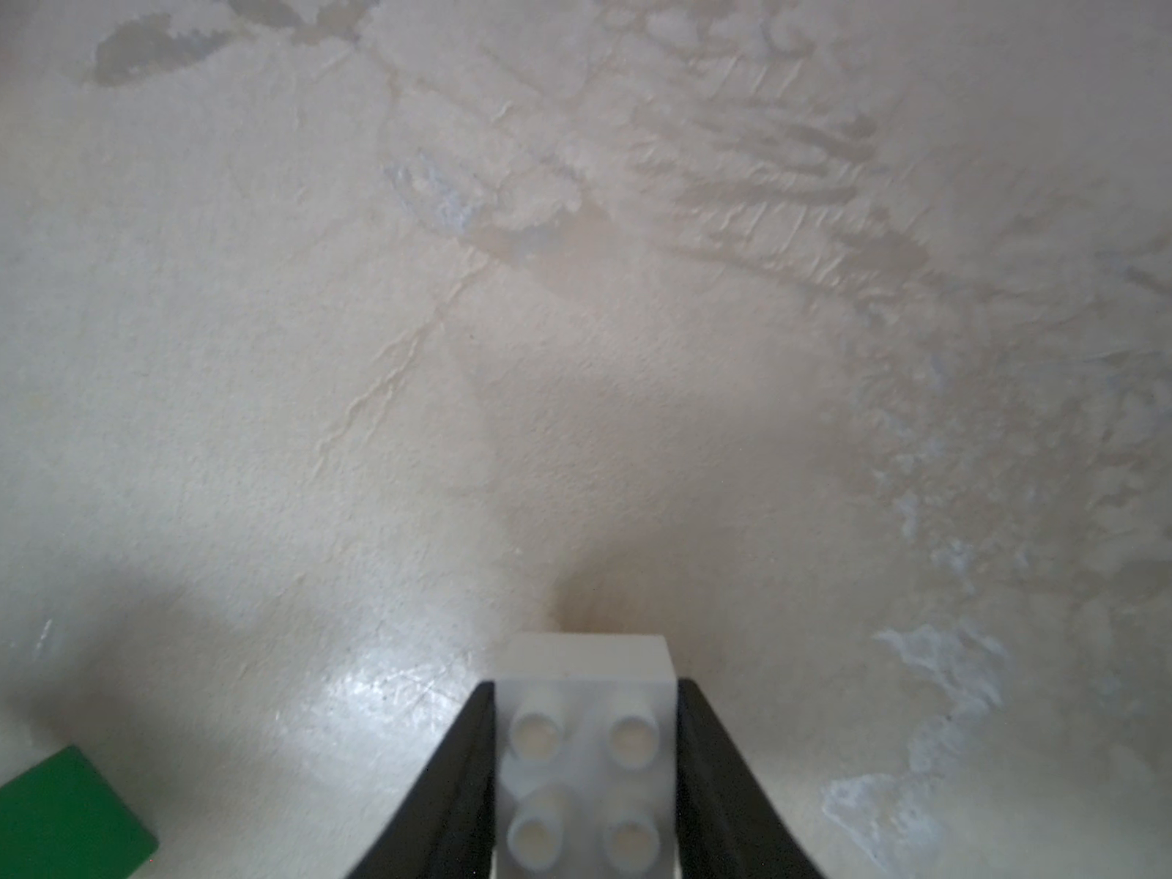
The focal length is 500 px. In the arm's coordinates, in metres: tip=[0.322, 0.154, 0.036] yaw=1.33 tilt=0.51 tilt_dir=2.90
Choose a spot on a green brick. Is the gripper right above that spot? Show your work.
Green brick: at (54, 825)
Where the gripper would land: (589, 717)
Error right in the image ≈ -0.118 m
Error up in the image ≈ -0.030 m
Image right, in the arm's axes = (cos(yaw), sin(yaw)) = (cos(1.33), sin(1.33)) = (0.238, 0.971)
Image up, in the arm's axes = (-sin(yaw), cos(yaw)) = (-0.971, 0.238)
Move = error right · image right + error up · image up = -0.118 · (0.238, 0.971) + (-0.030) · (-0.971, 0.238) = (0.001, -0.122) m
Target = tip + move = (0.322, 0.154) + (0.001, -0.122) = (0.323, 0.032) m
Distance to move = √(0.001² + (-0.122)²) = 0.122 m
Lined up (within 0.02 m)? 0.122 ≥ 0.02, so no
